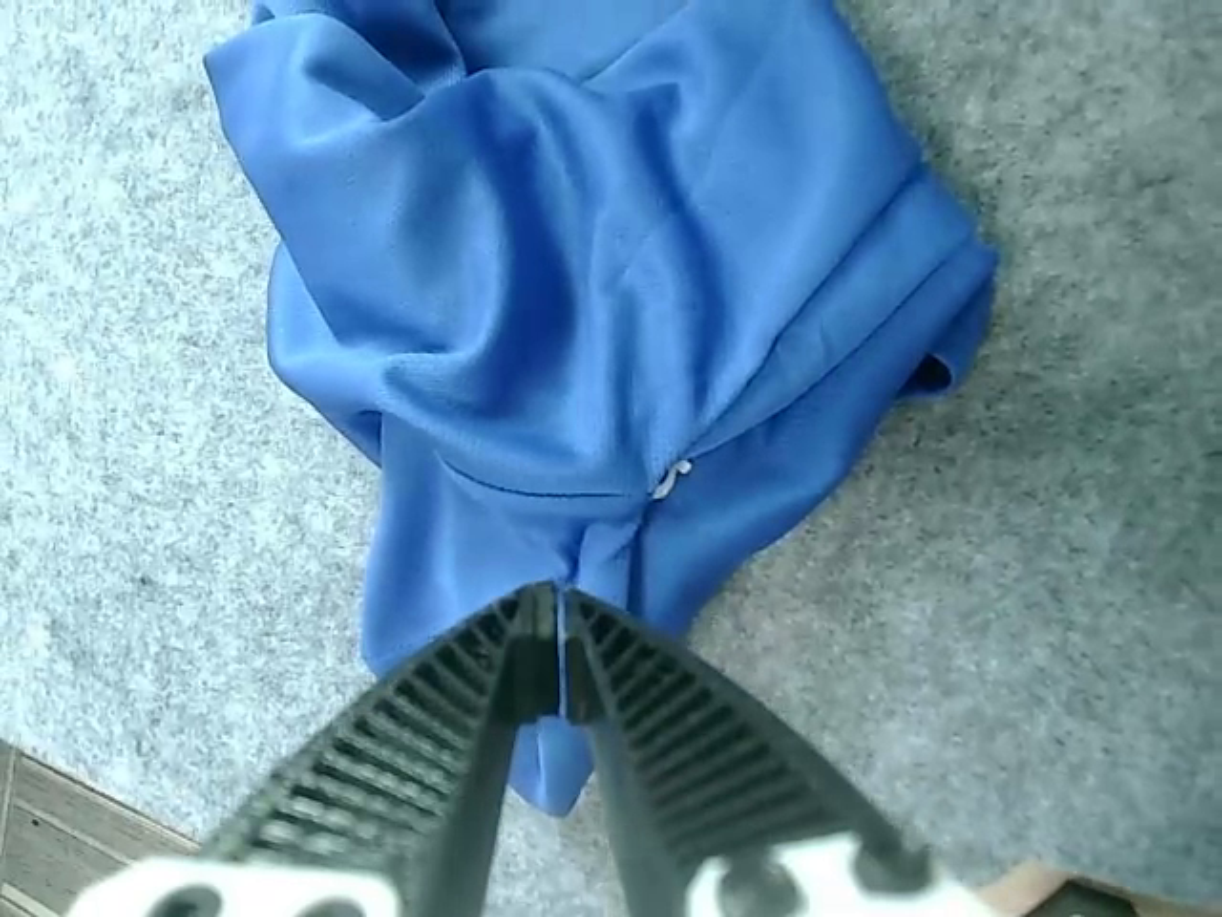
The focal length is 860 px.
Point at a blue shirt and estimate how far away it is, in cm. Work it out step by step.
Position in the image: (592, 287)
Edge pixels: (269, 360), (963, 210)
Size in pixels = sqrt((963 - 269)^2 + (360 - 210)^2) = 710 px
True size: about 16.0 cm
Distance from the camera = focal length * true size / size in pixels = 860 * 16.0 / 710 = 19.4 cm
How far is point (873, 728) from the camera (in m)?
0.21
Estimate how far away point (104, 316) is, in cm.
29.4
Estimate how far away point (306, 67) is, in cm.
18.7
